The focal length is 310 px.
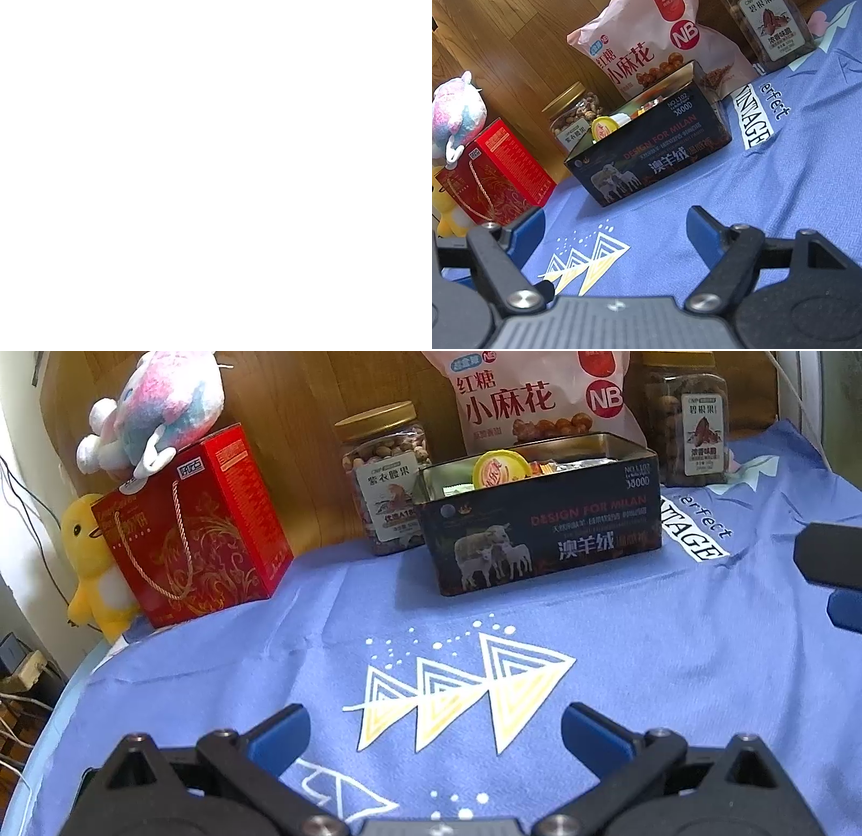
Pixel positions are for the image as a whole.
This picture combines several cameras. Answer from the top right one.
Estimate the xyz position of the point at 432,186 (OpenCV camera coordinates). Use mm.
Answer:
(-519, 44, 617)

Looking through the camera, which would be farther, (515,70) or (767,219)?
(515,70)

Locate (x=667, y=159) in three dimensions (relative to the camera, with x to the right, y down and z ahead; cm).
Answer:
(2.5, -1.8, 36.5)

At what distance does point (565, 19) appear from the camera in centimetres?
48.3

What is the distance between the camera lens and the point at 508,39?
20.24 inches

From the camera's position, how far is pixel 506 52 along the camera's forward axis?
53.0 centimetres

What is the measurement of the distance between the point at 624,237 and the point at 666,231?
5.3 centimetres

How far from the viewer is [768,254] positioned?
9.2cm

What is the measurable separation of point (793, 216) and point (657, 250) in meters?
0.127

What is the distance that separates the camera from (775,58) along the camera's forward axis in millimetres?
381

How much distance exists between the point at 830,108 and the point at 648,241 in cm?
21.6

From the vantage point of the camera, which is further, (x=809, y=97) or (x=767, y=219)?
(x=809, y=97)

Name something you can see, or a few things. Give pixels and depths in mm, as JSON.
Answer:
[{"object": "tin", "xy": [651, 158], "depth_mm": 368}]

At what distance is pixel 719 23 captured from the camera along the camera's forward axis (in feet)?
1.394

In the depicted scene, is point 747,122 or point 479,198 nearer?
point 747,122

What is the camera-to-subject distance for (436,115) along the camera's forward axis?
0.487 meters

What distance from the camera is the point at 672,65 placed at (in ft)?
1.400
